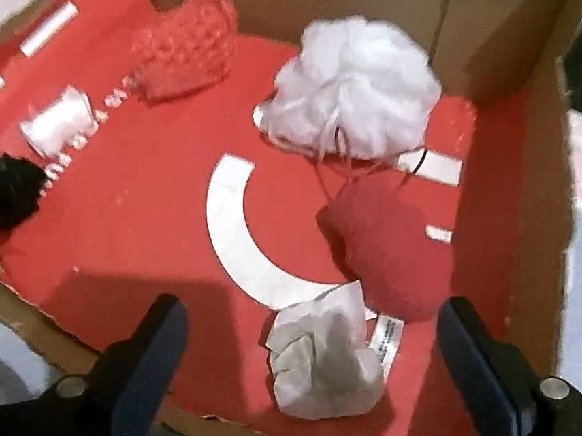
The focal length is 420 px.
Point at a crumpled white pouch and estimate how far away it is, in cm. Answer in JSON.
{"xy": [323, 364], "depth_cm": 16.7}
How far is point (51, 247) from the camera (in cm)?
20.1
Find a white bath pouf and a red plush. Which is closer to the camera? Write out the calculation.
White bath pouf: pixel (354, 92), depth ≈ 21.3 cm
Red plush: pixel (395, 248), depth ≈ 18.3 cm
Compare the depths: 18.3 < 21.3
Closer: red plush
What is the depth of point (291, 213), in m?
0.225
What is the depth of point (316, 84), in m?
0.224
